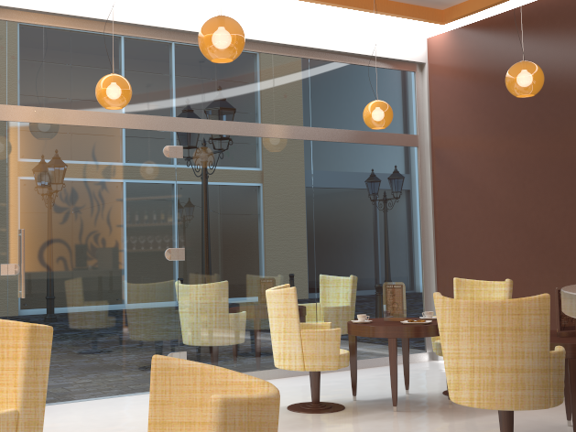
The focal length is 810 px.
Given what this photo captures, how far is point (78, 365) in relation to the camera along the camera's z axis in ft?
23.7

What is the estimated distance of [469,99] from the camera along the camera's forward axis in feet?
30.1

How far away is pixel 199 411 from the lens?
2.11m

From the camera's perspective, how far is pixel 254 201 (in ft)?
27.4

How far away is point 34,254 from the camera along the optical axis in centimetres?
705

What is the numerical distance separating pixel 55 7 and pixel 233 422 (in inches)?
251

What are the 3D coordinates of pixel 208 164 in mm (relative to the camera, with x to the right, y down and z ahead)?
(-798, -518, 8085)

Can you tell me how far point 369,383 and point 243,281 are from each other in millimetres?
1592

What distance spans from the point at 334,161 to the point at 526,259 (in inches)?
88.2

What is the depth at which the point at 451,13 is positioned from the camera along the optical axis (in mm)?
9180

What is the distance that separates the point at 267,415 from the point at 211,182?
6507mm

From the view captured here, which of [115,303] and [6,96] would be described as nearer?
[6,96]

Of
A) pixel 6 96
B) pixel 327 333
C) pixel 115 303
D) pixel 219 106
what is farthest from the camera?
pixel 219 106

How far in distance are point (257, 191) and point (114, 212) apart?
1604mm

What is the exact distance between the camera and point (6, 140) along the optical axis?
6.97 m

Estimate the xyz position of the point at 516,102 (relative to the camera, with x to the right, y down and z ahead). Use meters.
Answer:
(2.38, -1.20, 8.64)

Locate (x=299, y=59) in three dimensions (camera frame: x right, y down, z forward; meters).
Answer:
(0.13, -1.70, 8.79)

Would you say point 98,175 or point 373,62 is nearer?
point 98,175

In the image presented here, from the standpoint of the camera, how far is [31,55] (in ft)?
23.4

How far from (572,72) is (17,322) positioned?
6143mm

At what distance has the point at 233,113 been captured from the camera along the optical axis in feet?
27.2

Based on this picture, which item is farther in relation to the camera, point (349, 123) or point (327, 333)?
point (349, 123)

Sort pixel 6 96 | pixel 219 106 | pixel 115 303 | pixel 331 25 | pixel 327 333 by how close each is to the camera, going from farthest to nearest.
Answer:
pixel 331 25 → pixel 219 106 → pixel 115 303 → pixel 6 96 → pixel 327 333
